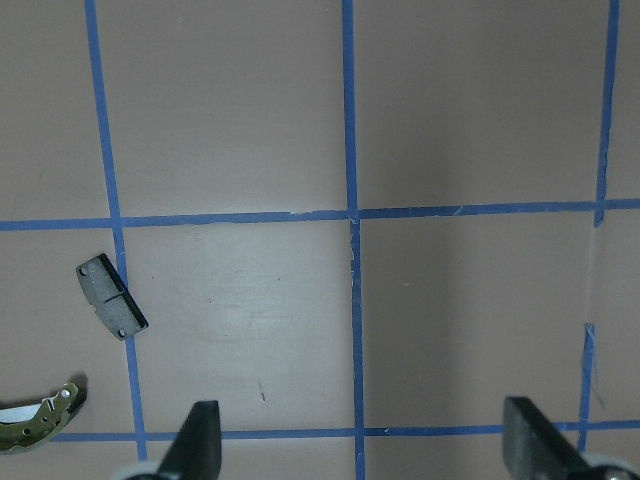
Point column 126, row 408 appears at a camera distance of 503 mm.
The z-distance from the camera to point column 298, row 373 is 492 mm.
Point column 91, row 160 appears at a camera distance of 455 mm.
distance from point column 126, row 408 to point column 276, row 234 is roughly 256 mm
